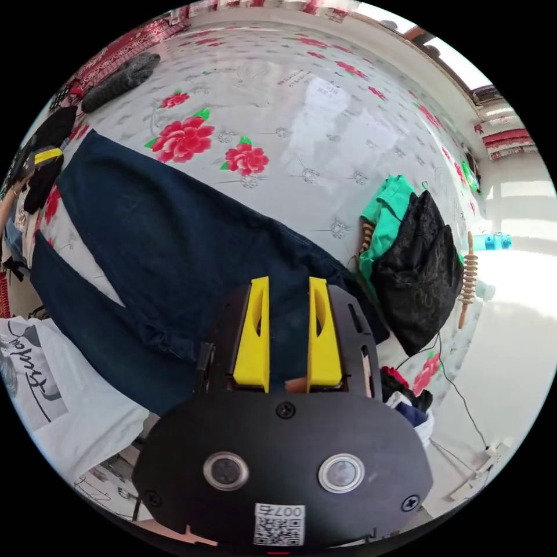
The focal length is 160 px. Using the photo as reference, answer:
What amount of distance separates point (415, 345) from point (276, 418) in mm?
359

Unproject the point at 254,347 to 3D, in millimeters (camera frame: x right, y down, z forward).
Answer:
(-12, 28, 72)

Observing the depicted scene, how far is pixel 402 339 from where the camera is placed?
10.28 inches

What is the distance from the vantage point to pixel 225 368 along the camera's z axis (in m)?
0.06

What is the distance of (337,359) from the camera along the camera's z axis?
65 millimetres

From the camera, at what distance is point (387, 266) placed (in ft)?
0.74

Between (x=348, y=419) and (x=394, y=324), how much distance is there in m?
0.28

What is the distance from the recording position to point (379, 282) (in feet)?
0.79

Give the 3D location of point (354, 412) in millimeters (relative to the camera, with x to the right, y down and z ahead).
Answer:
(25, 42, 42)

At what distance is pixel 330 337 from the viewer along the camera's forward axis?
0.07 metres

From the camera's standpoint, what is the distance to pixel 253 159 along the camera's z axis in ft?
0.91

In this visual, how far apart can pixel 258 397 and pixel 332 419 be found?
26 mm

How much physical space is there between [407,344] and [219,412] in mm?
360

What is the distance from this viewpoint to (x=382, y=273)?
226 millimetres

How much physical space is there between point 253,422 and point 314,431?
19mm

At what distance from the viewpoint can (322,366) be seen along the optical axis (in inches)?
2.47

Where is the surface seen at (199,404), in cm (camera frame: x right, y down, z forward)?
(-2.8, 4.1, 4.5)
